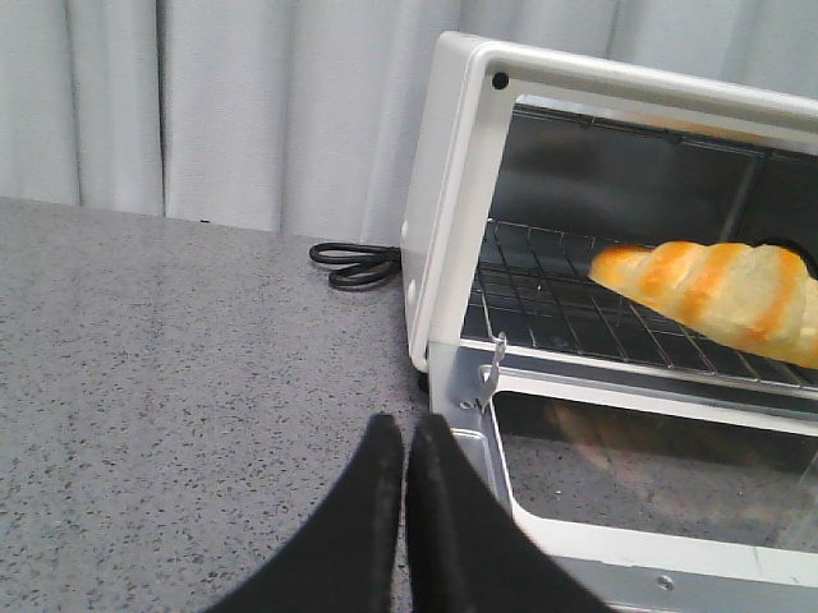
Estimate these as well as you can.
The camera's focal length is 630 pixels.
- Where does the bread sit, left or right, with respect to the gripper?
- Right.
